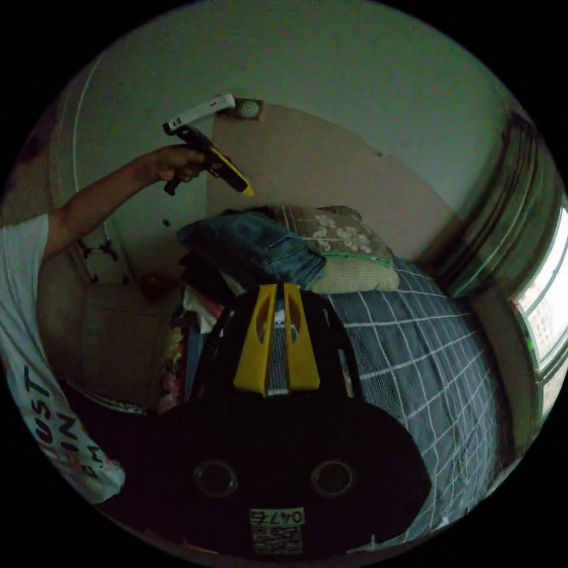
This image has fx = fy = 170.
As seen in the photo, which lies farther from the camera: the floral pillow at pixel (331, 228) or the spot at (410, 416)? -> floral pillow at pixel (331, 228)
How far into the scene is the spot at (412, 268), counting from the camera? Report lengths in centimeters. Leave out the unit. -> 135.6
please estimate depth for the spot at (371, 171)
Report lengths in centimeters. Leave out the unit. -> 82.3
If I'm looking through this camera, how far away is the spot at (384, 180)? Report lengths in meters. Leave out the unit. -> 0.865
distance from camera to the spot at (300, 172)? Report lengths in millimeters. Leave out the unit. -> 814
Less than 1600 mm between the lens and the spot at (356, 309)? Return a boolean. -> True
